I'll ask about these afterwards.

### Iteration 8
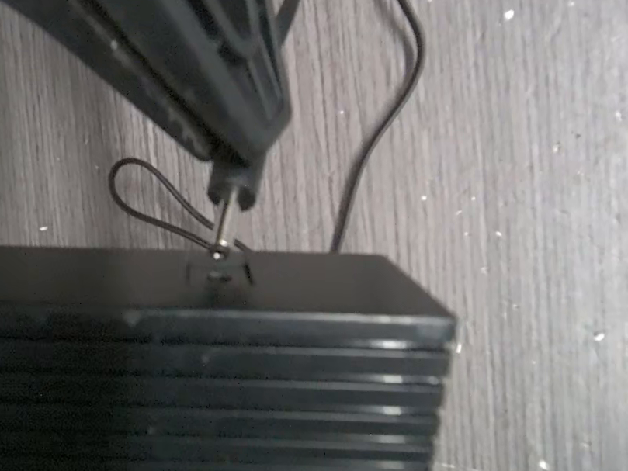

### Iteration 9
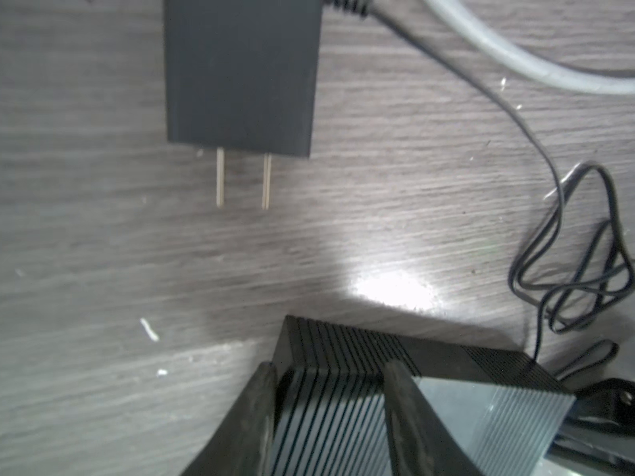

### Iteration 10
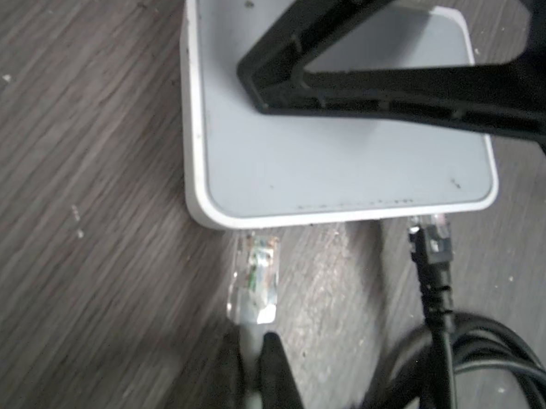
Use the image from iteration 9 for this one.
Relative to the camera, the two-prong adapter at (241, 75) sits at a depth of 6.2 cm.
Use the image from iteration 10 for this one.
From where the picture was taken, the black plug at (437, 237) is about 11.1 cm away.
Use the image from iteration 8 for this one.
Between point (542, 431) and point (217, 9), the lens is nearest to point (217, 9).
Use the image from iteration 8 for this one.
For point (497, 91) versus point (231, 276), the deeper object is point (497, 91).
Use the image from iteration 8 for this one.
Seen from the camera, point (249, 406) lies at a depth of 6.4 cm.
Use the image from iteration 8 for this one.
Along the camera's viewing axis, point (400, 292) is 7.5 cm out.
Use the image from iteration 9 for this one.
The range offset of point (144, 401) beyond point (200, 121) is 4.5 cm.
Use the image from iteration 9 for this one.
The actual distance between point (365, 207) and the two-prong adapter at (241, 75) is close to 6.1 cm.
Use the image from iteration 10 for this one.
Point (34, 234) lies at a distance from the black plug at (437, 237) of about 12.4 cm.
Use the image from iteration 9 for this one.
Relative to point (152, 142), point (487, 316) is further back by 5.2 cm.
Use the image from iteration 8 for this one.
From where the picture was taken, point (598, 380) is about 16.4 cm away.
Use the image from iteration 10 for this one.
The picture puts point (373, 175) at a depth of 9.9 cm.
